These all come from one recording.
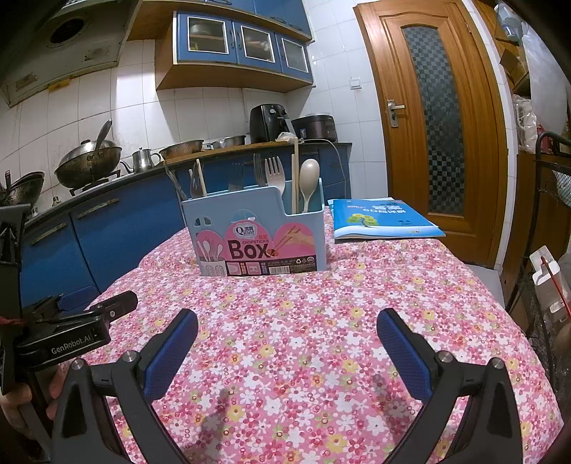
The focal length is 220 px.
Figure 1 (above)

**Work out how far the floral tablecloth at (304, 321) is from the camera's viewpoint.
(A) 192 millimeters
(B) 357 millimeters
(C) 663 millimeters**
A

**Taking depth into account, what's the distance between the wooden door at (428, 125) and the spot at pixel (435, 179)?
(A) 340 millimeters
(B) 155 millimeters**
A

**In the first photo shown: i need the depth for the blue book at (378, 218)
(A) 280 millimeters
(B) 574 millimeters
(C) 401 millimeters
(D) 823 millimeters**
C

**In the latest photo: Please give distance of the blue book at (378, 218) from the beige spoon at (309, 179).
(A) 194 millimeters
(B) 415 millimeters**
A

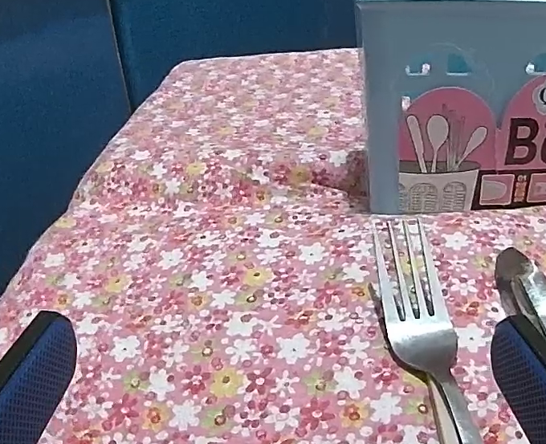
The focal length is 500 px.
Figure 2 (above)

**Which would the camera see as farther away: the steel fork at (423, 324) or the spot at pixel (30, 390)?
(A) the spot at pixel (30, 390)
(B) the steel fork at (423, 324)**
B

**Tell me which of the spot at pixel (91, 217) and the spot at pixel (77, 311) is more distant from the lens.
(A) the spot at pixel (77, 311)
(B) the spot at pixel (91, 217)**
B

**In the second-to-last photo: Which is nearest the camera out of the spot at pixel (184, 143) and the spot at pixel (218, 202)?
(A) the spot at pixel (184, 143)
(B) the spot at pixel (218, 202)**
B

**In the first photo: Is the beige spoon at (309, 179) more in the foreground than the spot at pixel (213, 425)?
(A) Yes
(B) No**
B

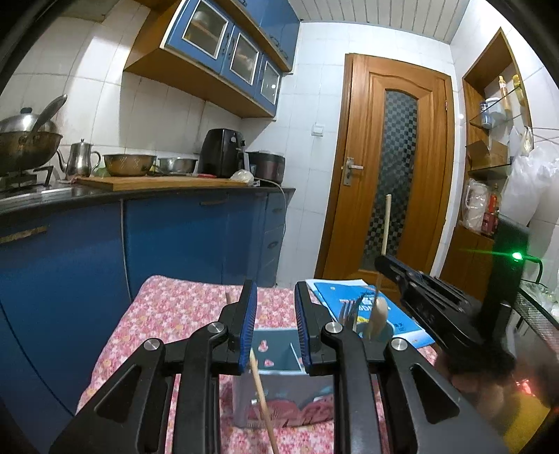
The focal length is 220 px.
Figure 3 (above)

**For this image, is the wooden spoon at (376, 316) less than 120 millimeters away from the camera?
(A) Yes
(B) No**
B

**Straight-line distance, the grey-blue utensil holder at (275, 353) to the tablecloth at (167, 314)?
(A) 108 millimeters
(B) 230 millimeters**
B

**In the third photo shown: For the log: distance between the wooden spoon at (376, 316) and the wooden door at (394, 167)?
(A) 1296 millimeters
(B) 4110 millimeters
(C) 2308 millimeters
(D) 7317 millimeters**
A

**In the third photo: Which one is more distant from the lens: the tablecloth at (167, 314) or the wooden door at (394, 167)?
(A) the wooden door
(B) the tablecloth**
A

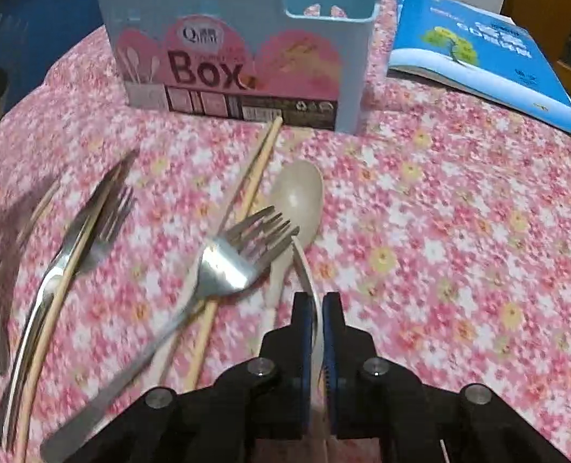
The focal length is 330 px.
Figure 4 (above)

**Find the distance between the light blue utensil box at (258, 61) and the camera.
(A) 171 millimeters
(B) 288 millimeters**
A

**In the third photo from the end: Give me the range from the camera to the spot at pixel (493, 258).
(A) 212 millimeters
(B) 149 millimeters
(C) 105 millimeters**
A

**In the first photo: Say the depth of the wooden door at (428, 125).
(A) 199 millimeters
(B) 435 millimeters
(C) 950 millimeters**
C

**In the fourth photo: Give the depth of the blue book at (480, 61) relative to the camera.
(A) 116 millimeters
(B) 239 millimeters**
B

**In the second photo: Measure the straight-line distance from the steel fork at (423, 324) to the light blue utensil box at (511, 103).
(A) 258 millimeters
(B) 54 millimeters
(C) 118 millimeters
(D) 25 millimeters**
C

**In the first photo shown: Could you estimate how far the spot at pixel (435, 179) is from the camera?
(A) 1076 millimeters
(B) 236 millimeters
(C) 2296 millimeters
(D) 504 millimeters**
A

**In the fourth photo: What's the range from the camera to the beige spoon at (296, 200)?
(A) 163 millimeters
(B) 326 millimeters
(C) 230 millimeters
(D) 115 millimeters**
A

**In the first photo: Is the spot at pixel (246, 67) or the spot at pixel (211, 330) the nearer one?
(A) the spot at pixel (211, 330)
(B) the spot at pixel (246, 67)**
A

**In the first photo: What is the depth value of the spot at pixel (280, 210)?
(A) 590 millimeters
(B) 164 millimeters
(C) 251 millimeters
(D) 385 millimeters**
C

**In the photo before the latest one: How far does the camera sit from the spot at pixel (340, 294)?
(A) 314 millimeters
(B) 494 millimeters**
B

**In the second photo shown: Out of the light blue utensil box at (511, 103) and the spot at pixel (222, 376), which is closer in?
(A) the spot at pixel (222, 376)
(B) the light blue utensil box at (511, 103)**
A

